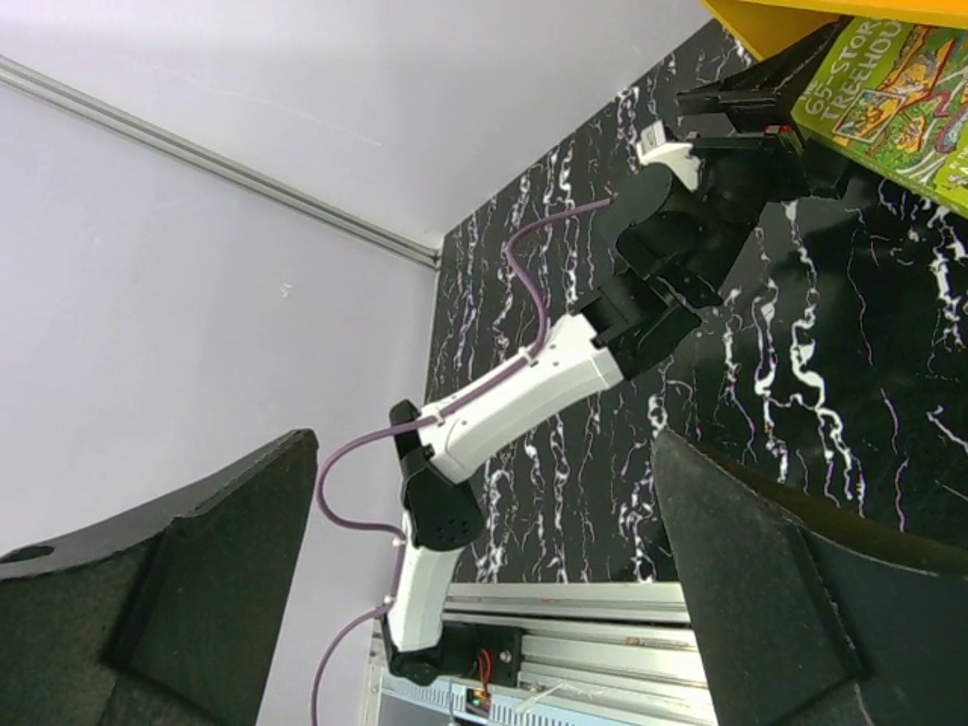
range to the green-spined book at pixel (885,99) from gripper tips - 43.1 centimeters.
